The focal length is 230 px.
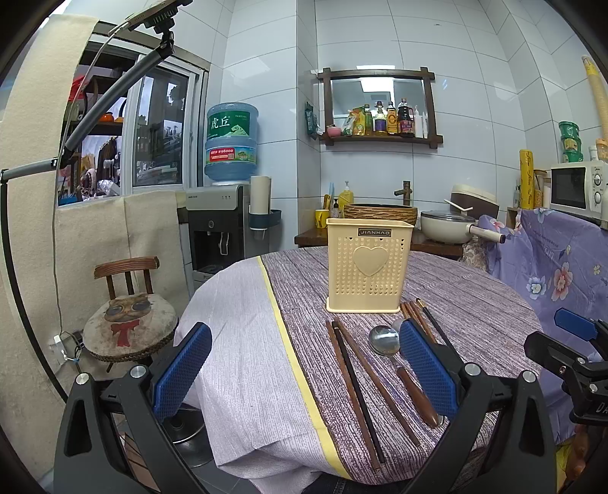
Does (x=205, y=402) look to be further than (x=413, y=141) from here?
No

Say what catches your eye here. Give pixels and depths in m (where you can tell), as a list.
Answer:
- wooden-handled spoon (400, 370): 0.238 m
- small chair (129, 323): 0.476 m
- cream perforated utensil holder (369, 266): 0.360 m
- yellow band (289, 342)

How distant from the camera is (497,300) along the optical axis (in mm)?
375

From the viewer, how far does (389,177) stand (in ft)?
4.24

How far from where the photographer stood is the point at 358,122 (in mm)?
1190

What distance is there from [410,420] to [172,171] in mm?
1256

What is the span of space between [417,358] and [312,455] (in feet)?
0.47

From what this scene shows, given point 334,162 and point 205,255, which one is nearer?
point 205,255

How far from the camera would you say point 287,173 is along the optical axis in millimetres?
1094

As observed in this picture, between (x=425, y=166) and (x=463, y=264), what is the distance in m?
0.84

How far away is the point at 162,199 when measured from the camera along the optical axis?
890mm

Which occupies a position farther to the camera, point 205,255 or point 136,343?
point 205,255

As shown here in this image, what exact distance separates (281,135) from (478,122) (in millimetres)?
1242

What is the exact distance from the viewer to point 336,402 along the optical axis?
0.661 feet

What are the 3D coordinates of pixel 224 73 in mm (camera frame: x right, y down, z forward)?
(-495, -1116, 1049)

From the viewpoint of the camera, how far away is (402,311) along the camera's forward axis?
1.234 ft

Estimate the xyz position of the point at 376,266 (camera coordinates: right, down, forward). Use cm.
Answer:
(11.4, 1.9, 35.9)

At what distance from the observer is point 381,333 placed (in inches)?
11.30
